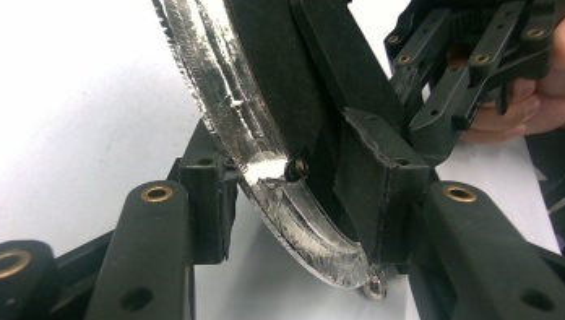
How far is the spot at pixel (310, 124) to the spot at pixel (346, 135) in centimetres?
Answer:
The distance is about 1.1 cm.
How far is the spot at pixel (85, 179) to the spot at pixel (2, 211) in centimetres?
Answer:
The distance is about 2.9 cm.
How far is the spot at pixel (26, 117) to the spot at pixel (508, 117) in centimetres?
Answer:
The distance is about 24.8 cm.
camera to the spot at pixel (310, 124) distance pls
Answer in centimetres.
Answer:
About 9.6 cm from the camera.
